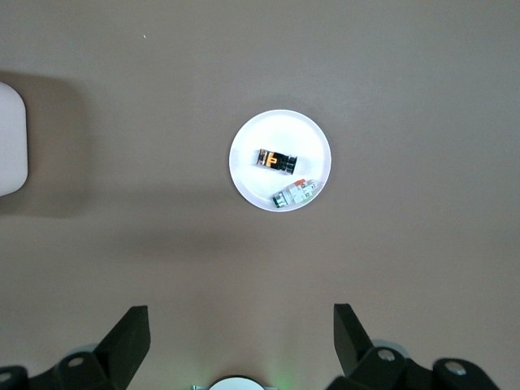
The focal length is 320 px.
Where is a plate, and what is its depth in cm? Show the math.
Location: (284, 132)
Opposite edges: (229, 160), (331, 160)
Apparent size = 331 - 229 = 102 px
Actual size ≈ 18.5 cm
Distance from the camera = focal length * actual size / apparent size = 320 * 18.5 / 102 = 58.0 cm
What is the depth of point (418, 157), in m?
0.587
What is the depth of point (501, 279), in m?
0.633
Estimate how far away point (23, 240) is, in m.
0.604
